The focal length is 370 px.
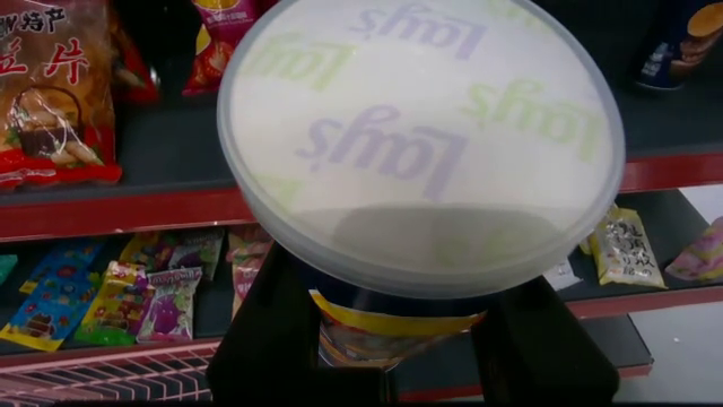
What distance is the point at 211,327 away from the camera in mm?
710

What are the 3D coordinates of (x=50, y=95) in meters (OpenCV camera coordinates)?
(-0.320, -0.120, 0.377)

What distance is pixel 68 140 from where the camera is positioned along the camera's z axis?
0.375 metres

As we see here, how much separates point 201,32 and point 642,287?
931mm

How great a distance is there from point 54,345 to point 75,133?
56.0cm

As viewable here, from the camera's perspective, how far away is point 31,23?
1.296ft

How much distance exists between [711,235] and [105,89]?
3.286 ft

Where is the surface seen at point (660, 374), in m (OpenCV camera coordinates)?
(0.922, 0.499, 1.118)

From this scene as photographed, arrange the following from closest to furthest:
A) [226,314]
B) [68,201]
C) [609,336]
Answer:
[68,201] < [226,314] < [609,336]

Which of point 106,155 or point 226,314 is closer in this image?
point 106,155

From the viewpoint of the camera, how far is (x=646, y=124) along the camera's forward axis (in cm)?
42.8

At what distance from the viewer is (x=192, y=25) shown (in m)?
0.531

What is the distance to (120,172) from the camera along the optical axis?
1.267 feet

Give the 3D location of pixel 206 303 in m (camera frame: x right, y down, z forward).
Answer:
(-0.308, 0.185, 0.736)

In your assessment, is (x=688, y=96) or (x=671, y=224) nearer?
(x=688, y=96)

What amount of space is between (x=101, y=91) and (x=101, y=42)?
0.198 ft

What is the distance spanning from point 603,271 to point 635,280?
6.2 centimetres

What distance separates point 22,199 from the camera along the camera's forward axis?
37.8cm

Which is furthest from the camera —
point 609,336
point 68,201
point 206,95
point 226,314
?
point 609,336

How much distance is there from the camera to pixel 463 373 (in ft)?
3.399

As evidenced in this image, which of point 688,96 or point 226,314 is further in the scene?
point 226,314

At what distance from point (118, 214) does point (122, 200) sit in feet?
0.056

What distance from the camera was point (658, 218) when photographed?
33.64 inches
